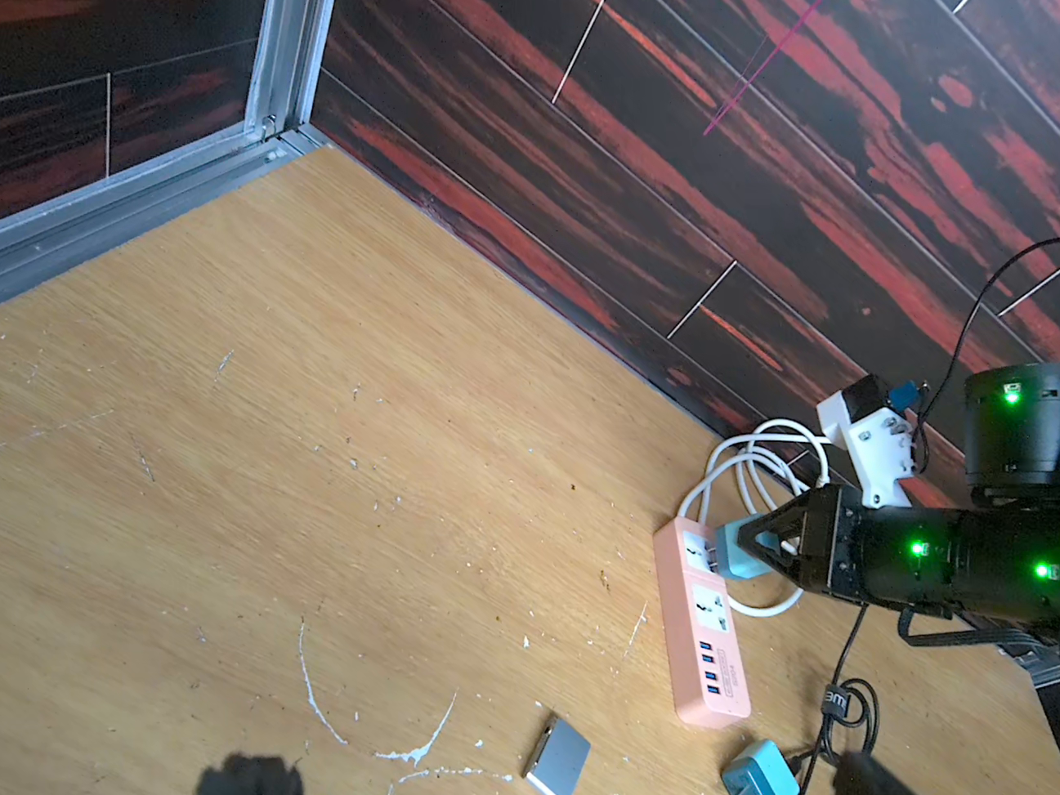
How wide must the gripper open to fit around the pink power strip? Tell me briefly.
Around 57 millimeters, I'd say.
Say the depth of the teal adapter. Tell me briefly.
Around 382 millimeters.
